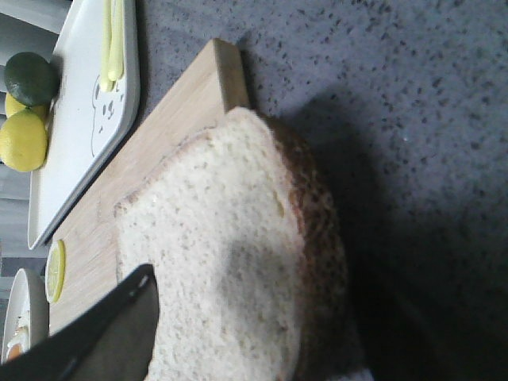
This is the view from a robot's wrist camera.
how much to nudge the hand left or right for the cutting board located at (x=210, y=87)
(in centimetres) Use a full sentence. Centering the tool tip on the cutting board located at (x=210, y=87) calls for a sideways translation of 2.4 cm left.
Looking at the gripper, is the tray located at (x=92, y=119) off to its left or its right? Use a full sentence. With the gripper as reference, the tray located at (x=92, y=119) sits to the left.
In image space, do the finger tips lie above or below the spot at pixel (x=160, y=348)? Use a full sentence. In the image, the finger tips are above the spot at pixel (x=160, y=348).
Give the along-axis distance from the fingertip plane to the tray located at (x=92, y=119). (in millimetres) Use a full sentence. Along where the gripper points, the separation between its tips and the tray located at (x=92, y=119) is 306 mm.
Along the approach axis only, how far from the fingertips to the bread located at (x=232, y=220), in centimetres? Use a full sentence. The forward offset of the bread located at (x=232, y=220) from the gripper's fingertips along the tool axis is 2.3 cm.
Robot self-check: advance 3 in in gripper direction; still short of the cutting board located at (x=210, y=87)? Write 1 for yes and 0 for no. 1
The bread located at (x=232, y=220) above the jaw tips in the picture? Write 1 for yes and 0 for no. 1.
